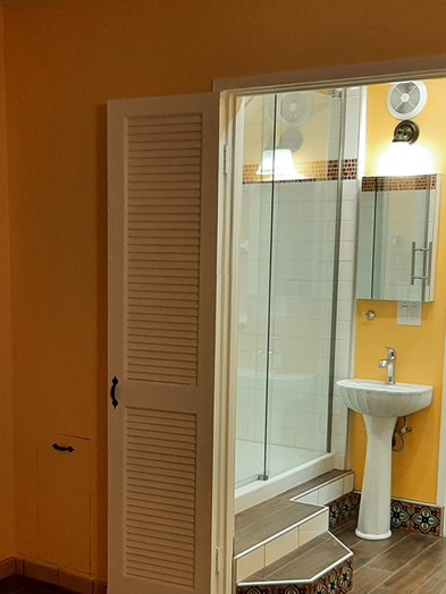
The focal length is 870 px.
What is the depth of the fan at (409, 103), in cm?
439.4
